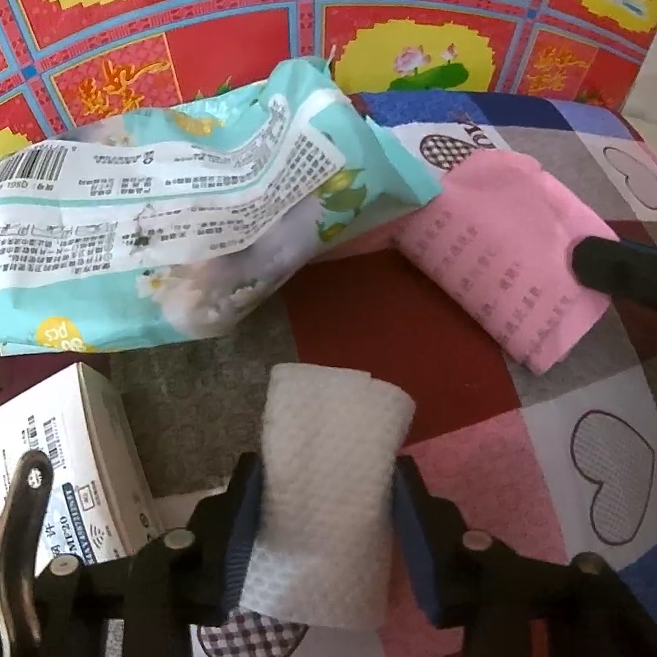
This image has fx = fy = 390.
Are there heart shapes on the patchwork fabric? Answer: Yes, there are
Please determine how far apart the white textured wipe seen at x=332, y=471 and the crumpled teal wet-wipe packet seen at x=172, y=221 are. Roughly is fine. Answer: 98 millimeters
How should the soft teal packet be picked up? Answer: Grip it gently around the middle so the soft plastic isn't torn or squeezed hard.
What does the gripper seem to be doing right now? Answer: Picking up or placing a folded white cloth
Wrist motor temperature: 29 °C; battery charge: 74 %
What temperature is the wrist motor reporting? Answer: The wrist motor is reporting 29 °C.
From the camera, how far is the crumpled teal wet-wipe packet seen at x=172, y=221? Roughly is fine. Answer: 124 millimeters
